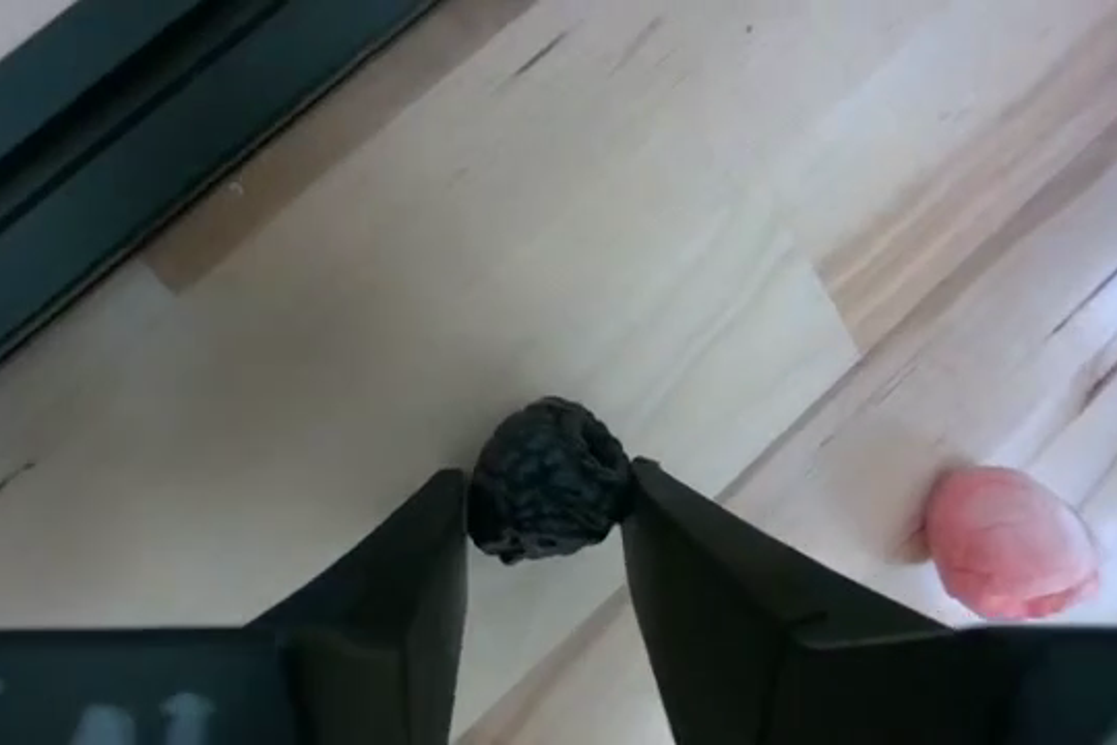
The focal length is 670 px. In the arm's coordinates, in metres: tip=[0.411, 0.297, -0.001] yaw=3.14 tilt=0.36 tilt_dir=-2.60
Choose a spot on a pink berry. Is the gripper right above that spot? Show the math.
Pink berry: pixel (1008, 543)
Where the gripper would land: (542, 495)
Error right in the picture ≈ 0.086 m
Error up in the picture ≈ -0.014 m
Picture right, in the arm's axes = (cos(yaw), sin(yaw)) = (cos(3.14), sin(3.14)) = (-1.000, 0.002)
Picture up, in the arm's axes = (-sin(yaw), cos(yaw)) = (-0.002, -1.000)
Move = error right × picture right + error up × picture up = 0.086 × (-1.000, 0.002) + (-0.014) × (-0.002, -1.000) = (-0.086, 0.014) m
Goal = tip + move = (0.411, 0.297) + (-0.086, 0.014) = (0.325, 0.311) m
Distance to move = √((-0.086)² + 0.014²) = 0.087 m
Lined up (within 0.02 m)? 0.087 ≥ 0.02, so no
